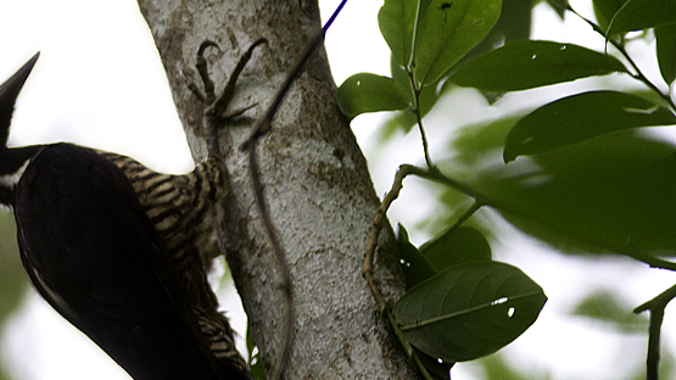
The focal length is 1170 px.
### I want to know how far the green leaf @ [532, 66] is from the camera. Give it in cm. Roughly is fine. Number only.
61

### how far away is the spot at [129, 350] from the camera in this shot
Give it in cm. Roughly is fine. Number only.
69

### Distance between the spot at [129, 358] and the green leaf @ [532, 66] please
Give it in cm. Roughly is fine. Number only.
29

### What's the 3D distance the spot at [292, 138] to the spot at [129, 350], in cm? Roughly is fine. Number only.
16

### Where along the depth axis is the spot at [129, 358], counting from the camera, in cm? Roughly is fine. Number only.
69

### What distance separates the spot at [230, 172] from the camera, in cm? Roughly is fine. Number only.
68

